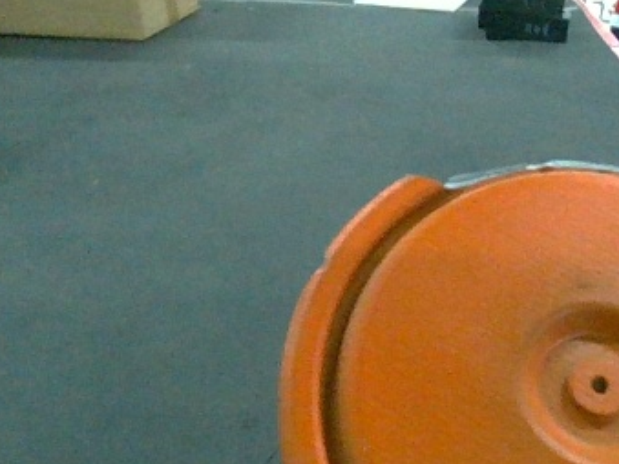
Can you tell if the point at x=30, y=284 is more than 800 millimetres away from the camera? nope
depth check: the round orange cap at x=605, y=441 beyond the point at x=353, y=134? nope
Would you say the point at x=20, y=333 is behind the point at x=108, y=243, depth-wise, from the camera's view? nope
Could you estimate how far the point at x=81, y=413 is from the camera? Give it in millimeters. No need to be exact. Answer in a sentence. The camera sees the point at x=81, y=413 at a depth of 439 millimetres.
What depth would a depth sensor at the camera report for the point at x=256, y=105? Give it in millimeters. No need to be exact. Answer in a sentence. The camera sees the point at x=256, y=105 at a depth of 941 millimetres.
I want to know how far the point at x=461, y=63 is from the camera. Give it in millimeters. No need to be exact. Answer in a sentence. Relative to the camera, the point at x=461, y=63 sits at a depth of 1099 millimetres.
